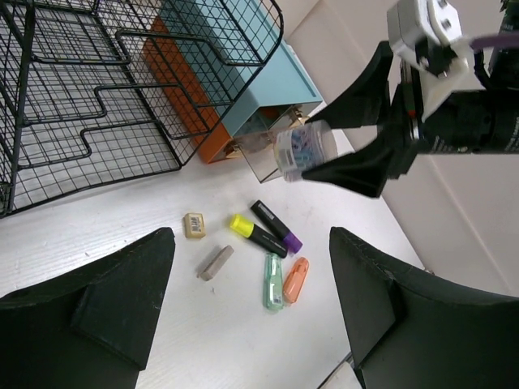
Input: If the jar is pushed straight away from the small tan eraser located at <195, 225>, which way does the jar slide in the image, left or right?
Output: Right
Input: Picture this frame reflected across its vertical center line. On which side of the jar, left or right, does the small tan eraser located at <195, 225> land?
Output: Right
